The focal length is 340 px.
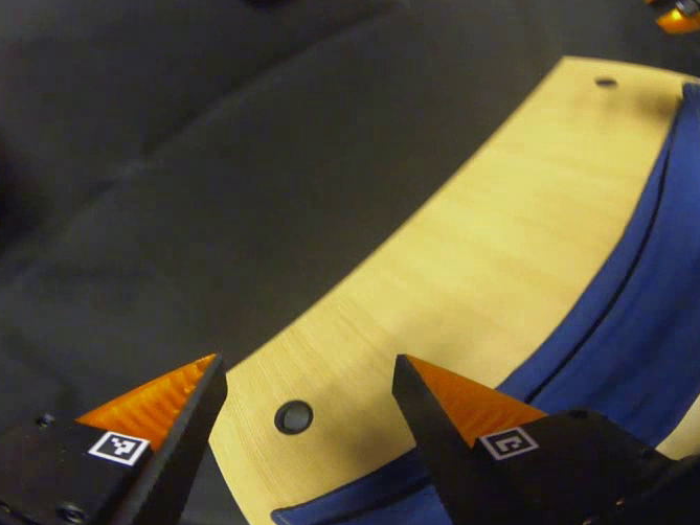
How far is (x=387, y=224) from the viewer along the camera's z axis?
53.0 centimetres

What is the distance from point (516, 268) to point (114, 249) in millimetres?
478

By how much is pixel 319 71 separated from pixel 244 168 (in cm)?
14.7

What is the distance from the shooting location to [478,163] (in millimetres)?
580

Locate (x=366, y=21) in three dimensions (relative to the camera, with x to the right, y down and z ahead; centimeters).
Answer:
(3.1, -31.0, 29.0)

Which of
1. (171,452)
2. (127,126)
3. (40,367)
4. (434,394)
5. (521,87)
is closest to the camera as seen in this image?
(171,452)

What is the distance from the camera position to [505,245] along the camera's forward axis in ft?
1.432

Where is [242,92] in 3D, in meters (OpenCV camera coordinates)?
(-0.101, -0.185, 0.271)

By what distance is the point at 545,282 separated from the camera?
0.365 metres

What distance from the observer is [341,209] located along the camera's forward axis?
17.70 inches

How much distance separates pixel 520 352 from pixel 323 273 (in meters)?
0.305

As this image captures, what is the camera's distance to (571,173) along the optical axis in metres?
0.447

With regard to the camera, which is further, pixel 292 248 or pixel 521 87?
pixel 521 87

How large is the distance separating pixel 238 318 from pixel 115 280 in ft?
0.620

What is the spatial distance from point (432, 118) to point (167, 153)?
0.380 metres

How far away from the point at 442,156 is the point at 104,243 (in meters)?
0.510

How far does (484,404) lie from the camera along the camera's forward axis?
0.108 meters

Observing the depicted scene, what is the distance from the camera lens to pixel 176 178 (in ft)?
0.941

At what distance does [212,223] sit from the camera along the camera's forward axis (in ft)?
1.127

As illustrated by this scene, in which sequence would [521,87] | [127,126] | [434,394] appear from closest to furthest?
[434,394] → [127,126] → [521,87]

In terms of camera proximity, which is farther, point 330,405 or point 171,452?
point 330,405

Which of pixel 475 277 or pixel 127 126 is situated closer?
pixel 127 126

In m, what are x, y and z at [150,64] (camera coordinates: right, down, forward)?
(-0.168, -0.191, 0.201)
